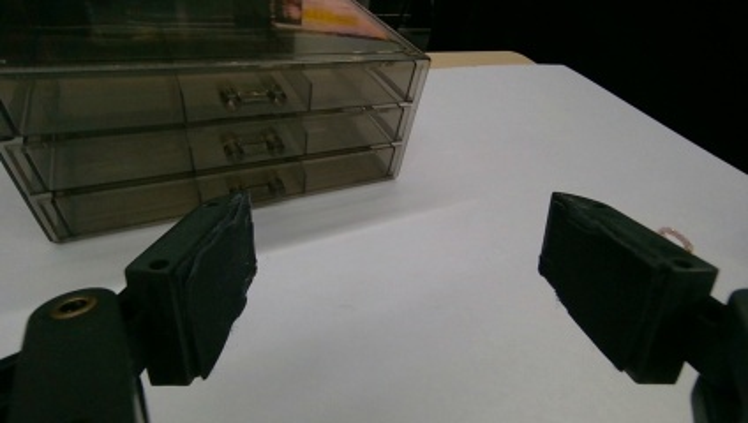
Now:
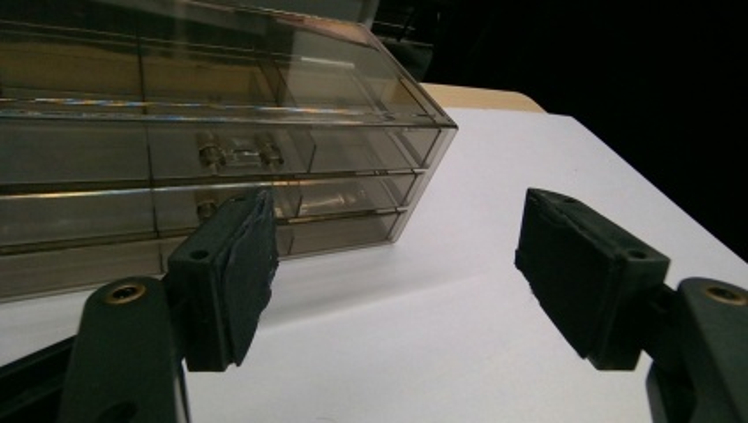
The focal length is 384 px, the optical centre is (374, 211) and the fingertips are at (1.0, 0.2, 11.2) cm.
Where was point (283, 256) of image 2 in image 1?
[299, 194]
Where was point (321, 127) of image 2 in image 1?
[312, 67]
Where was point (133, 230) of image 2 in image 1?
[175, 170]
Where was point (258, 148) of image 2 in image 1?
[265, 88]
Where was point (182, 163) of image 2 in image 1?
[206, 105]
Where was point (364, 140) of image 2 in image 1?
[350, 77]
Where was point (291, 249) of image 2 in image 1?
[306, 186]
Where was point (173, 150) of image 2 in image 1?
[196, 93]
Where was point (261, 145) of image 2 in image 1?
[267, 85]
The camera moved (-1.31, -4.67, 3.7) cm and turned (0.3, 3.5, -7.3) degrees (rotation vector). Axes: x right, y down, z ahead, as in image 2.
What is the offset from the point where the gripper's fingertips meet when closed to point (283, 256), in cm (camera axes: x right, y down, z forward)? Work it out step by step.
Same point in image 1: (299, 194)
Lens distortion: small
Corrected for the turn = (299, 194) rotated by (-0.3, -3.5, 7.3) degrees = (277, 185)
Shift in y = 185 - 256 = -71 px
Pixels from centre = 185 - 211 = -26 px
Depth = (focal length × move down - pixels from centre × move ahead) / shift = (384 × (-4.67) - (-26) × 3.7) / (-71) = (-1793.28 - (-96.2)) / (-71) = -1697.08 / (-71) = 23.9 cm
Right of the camera = (x - centre x) × depth / focal length = (283 - 374) × 23.9 / 384 = -5.7 cm
Down from the camera = (y - centre y) × depth / focal length = (256 - 211) × 23.9 / 384 = 2.8 cm
From the fingertips = (right, down, depth) - fingertips = (-5.7, 2.8, 23.9) - (1.0, 0.2, 11.2) = (-6.7, 2.6, 12.7) cm
Would closing now pinch that exact spot? no
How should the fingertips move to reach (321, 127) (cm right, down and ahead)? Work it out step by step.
Same point in image 1: (312, 67)
Lens distortion: small
Corrected for the turn = (312, 67) rotated by (-0.3, -3.5, 7.3) degrees = (307, 60)
Shift in y = 60 - 127 = -67 px
Pixels from centre = 60 - 211 = -151 px
Depth = (focal length × move down - pixels from centre × move ahead) / shift = (384 × (-4.67) - (-151) × 3.7) / (-67) = (-1793.28 - (-558.7)) / (-67) = -1234.58 / (-67) = 18.4 cm
Right of the camera = (x - centre x) × depth / focal length = (321 - 374) × 18.4 / 384 = -2.5 cm
Down from the camera = (y - centre y) × depth / focal length = (127 - 211) × 18.4 / 384 = -4.0 cm
From the fingertips = (right, down, depth) - fingertips = (-2.5, -4.0, 18.4) - (1.0, 0.2, 11.2) = (-3.5, -4.2, 7.2) cm
Would closing now pinch that exact spot? no
